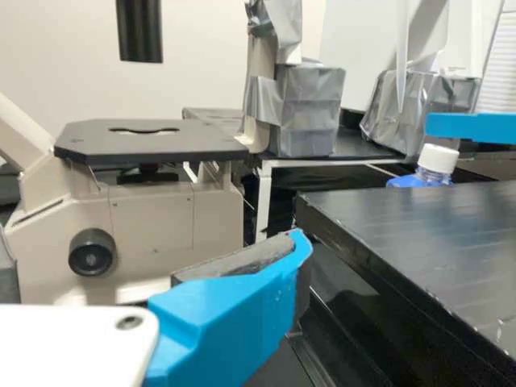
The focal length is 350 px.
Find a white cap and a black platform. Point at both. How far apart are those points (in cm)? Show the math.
White cap: at (438, 159), depth ≈ 41.5 cm
Black platform: at (93, 141), depth ≈ 36.0 cm
Difference in the image plane ≈ 37.7 cm
Depth difference = 41.5 - 36.0 = 5.5 cm
Total distance = sqrt(difference in the image plane^2 + depth difference^2) = sqrt(37.7^2 + 5.5^2) = 38.1 cm
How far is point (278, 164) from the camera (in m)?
0.45
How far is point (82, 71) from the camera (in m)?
1.04
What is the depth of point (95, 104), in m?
1.08
